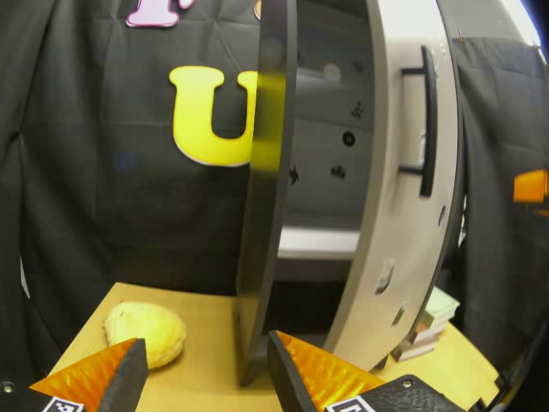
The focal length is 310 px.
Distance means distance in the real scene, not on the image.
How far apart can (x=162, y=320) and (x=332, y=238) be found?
1.192 ft

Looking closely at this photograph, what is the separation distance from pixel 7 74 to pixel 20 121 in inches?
7.88

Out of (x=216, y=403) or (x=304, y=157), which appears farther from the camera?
(x=304, y=157)

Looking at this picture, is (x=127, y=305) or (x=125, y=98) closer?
(x=127, y=305)

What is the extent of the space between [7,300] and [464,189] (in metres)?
1.817

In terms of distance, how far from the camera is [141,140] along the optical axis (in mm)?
815

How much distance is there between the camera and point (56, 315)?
0.892 metres

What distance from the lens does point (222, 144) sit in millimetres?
860

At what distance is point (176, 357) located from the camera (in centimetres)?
56.0

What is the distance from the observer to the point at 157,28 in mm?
762

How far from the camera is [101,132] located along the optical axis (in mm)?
789

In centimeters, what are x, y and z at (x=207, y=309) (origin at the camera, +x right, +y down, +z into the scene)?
(-17.5, 33.0, 79.5)

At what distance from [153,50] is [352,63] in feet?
1.947

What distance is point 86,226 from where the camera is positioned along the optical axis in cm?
84.4

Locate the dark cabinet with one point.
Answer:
(266,161)

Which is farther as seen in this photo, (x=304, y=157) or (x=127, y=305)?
(x=304, y=157)

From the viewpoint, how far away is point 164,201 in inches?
33.85

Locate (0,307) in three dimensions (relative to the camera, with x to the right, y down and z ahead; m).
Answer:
(-0.924, 0.435, 0.687)
